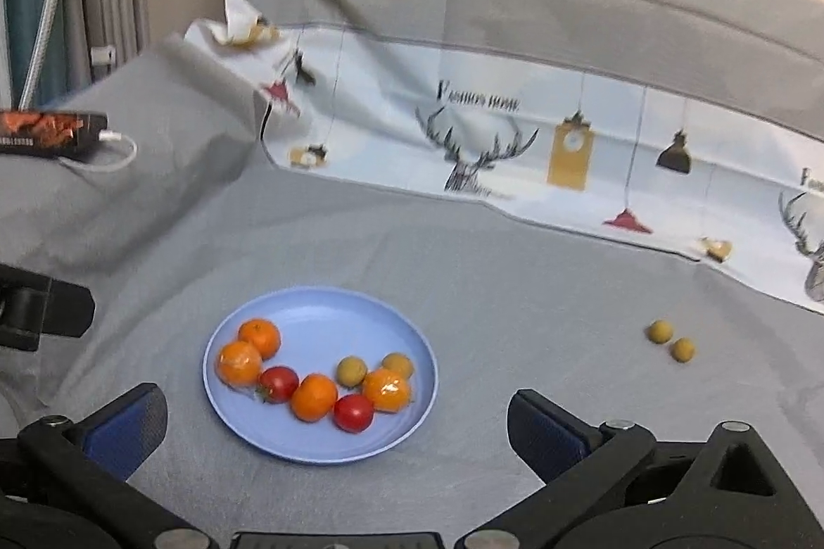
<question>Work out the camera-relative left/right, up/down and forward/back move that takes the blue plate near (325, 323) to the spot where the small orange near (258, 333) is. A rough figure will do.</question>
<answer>56 mm to the left; 4 mm down; 46 mm back</answer>
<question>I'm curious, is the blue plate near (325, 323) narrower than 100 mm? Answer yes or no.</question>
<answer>no</answer>
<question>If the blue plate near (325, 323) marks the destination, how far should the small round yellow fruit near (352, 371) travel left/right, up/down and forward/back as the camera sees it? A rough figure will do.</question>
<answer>23 mm to the left; 33 mm up; 59 mm forward</answer>
